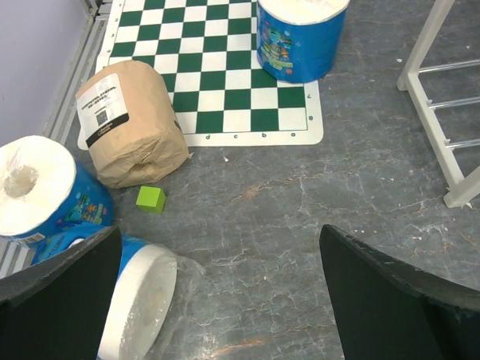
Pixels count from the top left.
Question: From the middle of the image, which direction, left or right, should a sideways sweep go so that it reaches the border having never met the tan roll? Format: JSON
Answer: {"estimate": "right"}

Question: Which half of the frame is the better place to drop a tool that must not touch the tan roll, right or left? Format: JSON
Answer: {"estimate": "right"}

